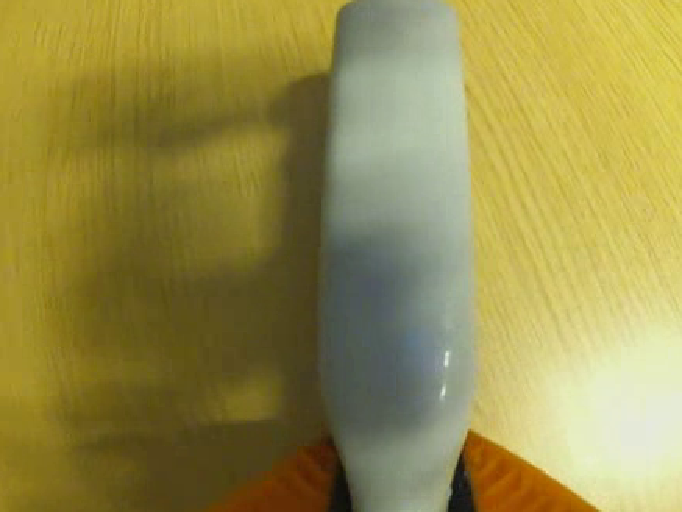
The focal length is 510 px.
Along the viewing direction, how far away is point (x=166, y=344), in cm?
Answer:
16.0 cm
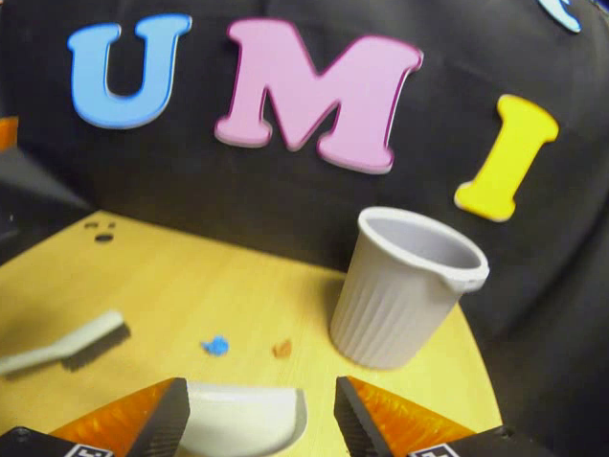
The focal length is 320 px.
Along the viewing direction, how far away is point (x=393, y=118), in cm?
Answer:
52.3 cm
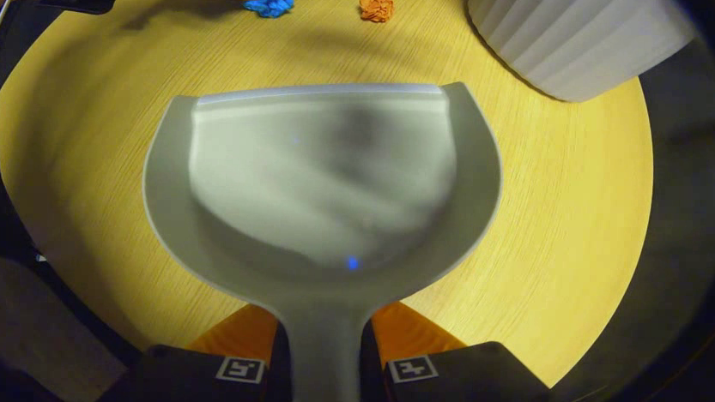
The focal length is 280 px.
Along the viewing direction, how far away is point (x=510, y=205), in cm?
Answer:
19.7 cm
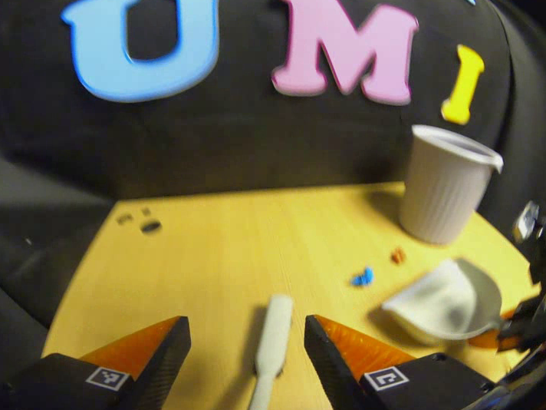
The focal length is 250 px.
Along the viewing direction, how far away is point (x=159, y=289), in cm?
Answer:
31.5 cm
